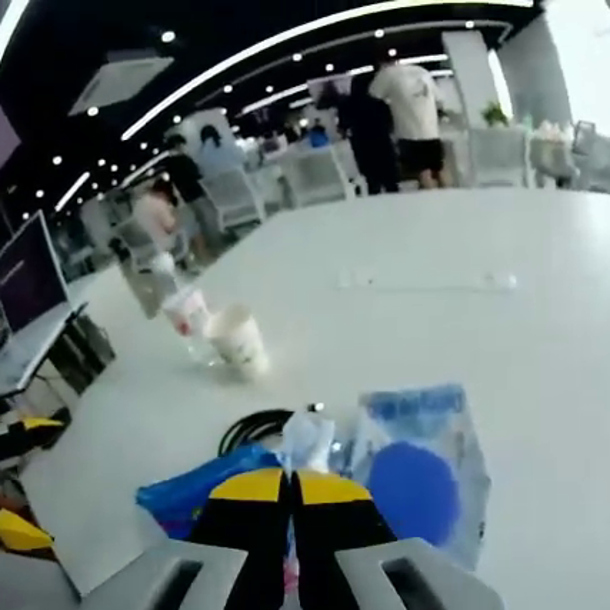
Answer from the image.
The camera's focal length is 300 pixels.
Prompt: Does the paper cup at (246, 357) measure less than 12 cm from side to side?
Response: yes

Prompt: What is the longest dimension of the paper cup at (246, 357)?
Response: It measures roughly 9.9 cm.

Prompt: How far away does the paper cup at (246, 357) sit from the point where this was shot?
Response: Somewhere near 36.4 cm.

Prompt: Which is farther from the spot the photo was taken from, the thin white strip at (77, 185) or the plastic bottle at (183, 303)?
Response: That's the thin white strip.

